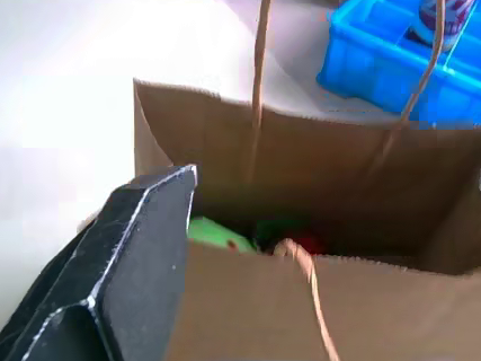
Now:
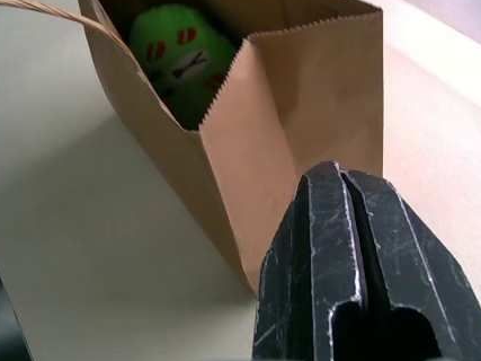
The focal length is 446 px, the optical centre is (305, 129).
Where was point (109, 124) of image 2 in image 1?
hidden
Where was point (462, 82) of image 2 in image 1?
out of view
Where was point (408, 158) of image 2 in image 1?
out of view
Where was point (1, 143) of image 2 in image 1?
out of view
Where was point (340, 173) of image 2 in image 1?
on the gripper
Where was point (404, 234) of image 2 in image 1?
on the gripper
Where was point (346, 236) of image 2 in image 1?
on the gripper
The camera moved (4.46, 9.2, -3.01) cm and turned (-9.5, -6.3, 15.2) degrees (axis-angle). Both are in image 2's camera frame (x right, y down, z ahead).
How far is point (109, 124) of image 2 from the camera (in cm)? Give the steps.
Match in image 1: hidden, so can't triangulate
Estimated depth ≈ 32.2 cm
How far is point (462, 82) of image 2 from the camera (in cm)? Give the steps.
Match in image 1: out of view, so can't triangulate
Estimated depth ≈ 32.0 cm
